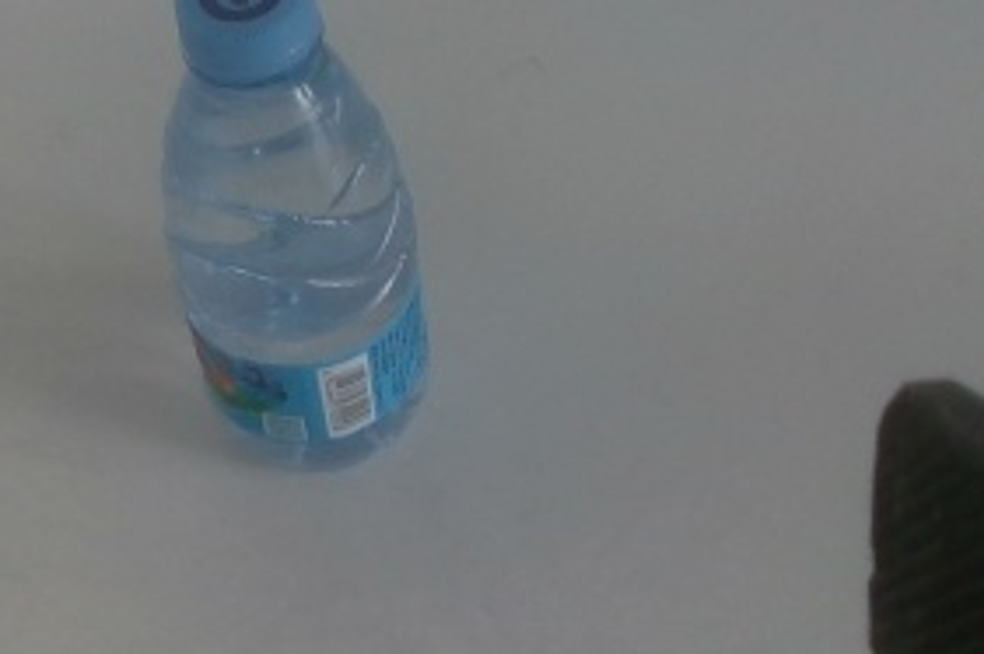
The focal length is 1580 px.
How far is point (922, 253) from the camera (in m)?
0.482
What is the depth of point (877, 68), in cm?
53.5
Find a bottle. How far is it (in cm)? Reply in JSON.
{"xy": [292, 236], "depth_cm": 38.2}
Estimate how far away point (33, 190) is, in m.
0.535
